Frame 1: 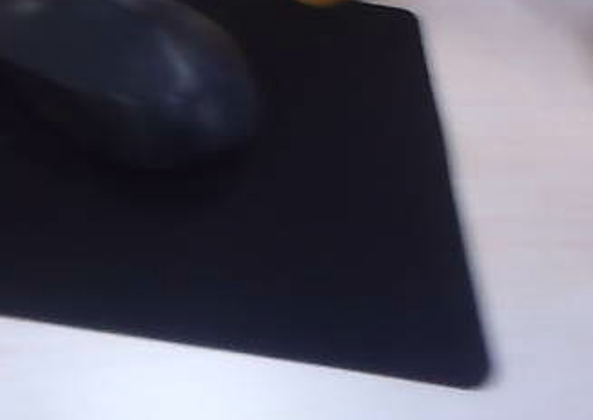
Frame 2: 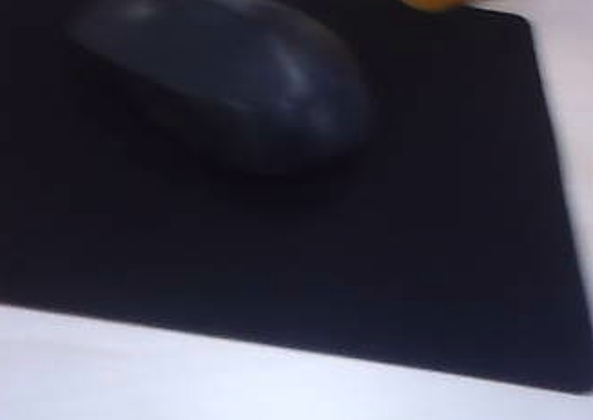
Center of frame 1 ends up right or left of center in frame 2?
right
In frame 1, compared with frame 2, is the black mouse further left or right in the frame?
left
